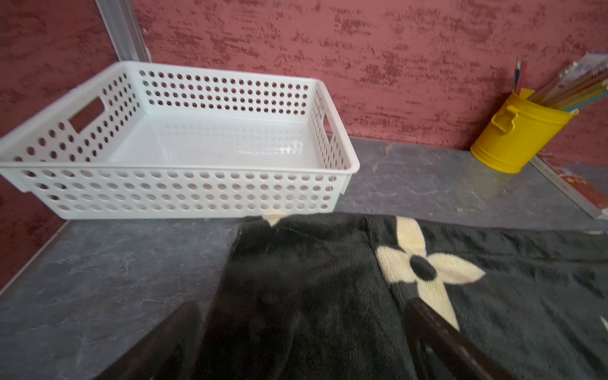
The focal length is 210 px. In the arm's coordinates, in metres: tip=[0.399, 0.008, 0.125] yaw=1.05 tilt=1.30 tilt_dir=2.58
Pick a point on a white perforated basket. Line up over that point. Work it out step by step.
White perforated basket: at (201, 143)
Where the gripper would land: (285, 365)
Error right in the image ≈ -0.155 m
Error up in the image ≈ 0.275 m
Image right, in the arm's axes = (cos(yaw), sin(yaw)) = (cos(1.05), sin(1.05)) = (0.498, 0.867)
Image up, in the arm's axes = (-sin(yaw), cos(yaw)) = (-0.867, 0.498)
Move = error right × image right + error up × image up = -0.155 × (0.498, 0.867) + 0.275 × (-0.867, 0.498) = (-0.316, 0.003) m
New position = tip + move = (0.399, 0.008) + (-0.316, 0.003) = (0.083, 0.011) m
Length of the move = √((-0.316)² + 0.003²) = 0.316 m
Lined up already (within 0.02 m)? 0.316 ≥ 0.02, so no
